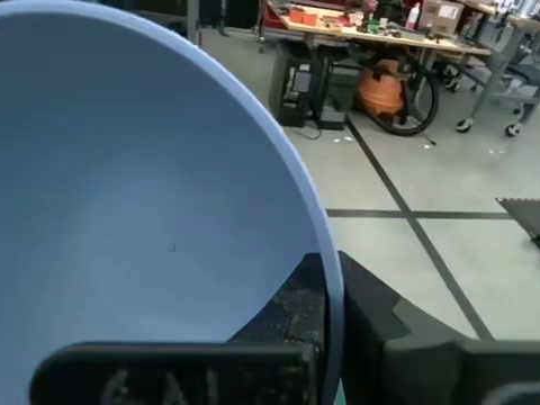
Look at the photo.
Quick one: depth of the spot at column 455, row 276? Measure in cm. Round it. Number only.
184
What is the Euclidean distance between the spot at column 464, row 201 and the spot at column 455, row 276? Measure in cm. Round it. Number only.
75
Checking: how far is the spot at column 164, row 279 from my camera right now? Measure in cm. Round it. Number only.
14
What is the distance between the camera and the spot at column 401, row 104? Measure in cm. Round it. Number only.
305
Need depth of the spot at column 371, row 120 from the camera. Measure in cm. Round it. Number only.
317
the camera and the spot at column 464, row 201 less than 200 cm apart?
No.
